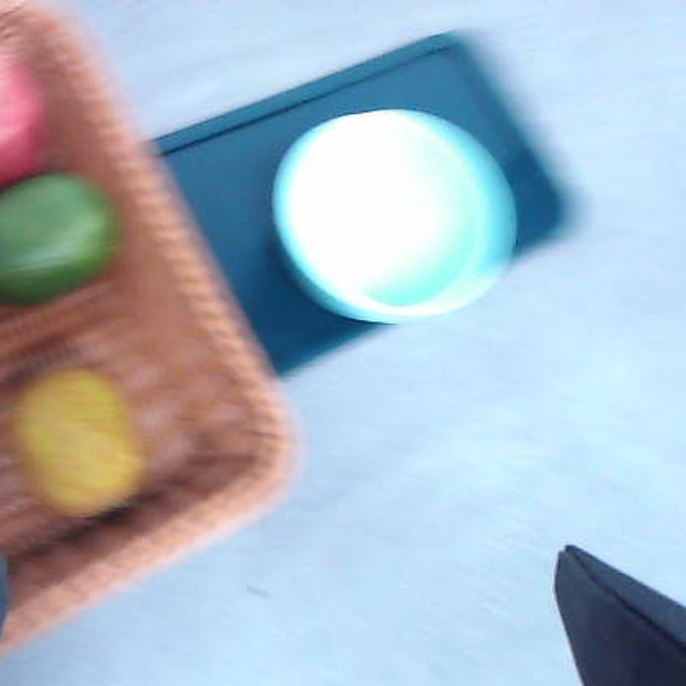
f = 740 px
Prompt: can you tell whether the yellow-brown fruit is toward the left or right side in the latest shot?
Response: Left

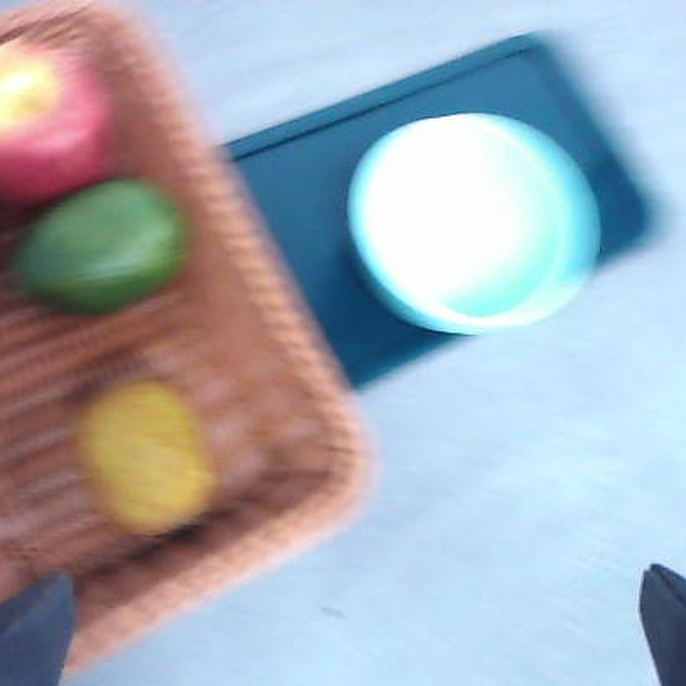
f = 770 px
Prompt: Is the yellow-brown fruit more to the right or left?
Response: Left

